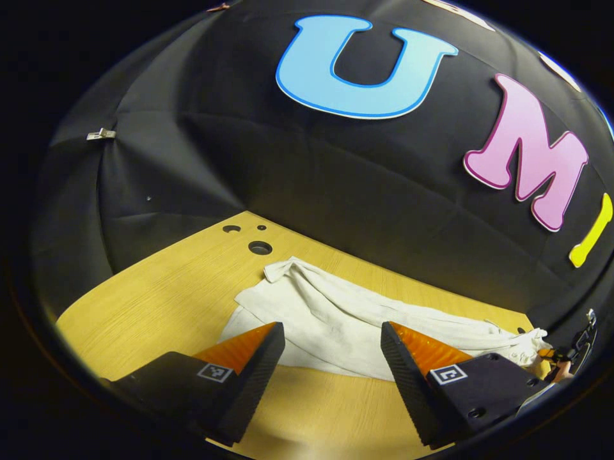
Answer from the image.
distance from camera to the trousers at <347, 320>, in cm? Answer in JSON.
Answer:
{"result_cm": 30.3}
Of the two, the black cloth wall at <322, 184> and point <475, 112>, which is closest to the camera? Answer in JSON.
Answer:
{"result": "point <475, 112>"}
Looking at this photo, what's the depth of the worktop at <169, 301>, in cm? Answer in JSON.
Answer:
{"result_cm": 25.1}
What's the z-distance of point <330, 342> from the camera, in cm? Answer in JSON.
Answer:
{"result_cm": 26.1}
